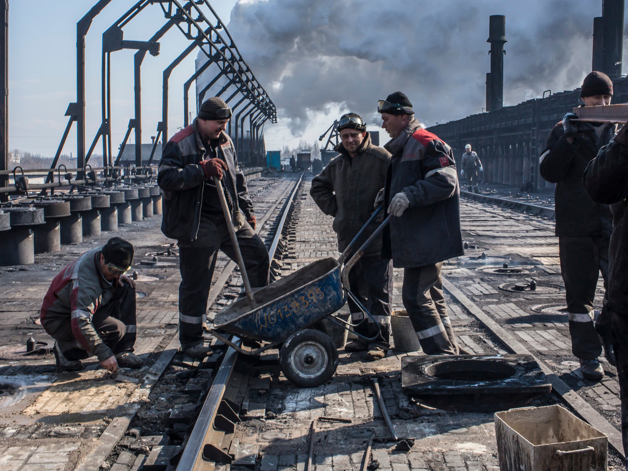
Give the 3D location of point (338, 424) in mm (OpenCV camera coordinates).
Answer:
(141, 1067, 4151)

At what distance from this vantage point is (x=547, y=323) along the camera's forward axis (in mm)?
6590

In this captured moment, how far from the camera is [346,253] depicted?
210 inches

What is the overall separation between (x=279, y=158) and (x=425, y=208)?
66248 millimetres

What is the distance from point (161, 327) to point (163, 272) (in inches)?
143

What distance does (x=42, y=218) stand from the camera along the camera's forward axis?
10.9 metres

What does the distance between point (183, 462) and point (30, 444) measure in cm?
106

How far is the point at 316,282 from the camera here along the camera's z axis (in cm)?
479

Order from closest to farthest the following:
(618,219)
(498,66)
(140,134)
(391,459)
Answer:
(618,219), (391,459), (140,134), (498,66)

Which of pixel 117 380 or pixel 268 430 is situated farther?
pixel 117 380

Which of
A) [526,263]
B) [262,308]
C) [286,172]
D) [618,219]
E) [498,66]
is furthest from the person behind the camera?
[286,172]

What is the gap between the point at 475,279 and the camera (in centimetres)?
931

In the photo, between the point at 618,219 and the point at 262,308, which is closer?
the point at 618,219

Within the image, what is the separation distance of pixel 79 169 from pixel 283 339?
44.2ft

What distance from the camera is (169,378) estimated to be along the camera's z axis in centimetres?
507

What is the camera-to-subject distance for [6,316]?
7.42 metres

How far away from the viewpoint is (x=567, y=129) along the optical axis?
452 centimetres

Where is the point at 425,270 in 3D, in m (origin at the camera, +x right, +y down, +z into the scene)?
(0.76, 0.24, 4.97)

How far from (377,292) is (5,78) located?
28.7ft

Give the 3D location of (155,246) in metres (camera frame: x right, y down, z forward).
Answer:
(-2.91, 0.20, 13.70)

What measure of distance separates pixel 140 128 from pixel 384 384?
1951 centimetres

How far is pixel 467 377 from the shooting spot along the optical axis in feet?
15.6

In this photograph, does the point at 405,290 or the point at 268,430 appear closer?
the point at 268,430
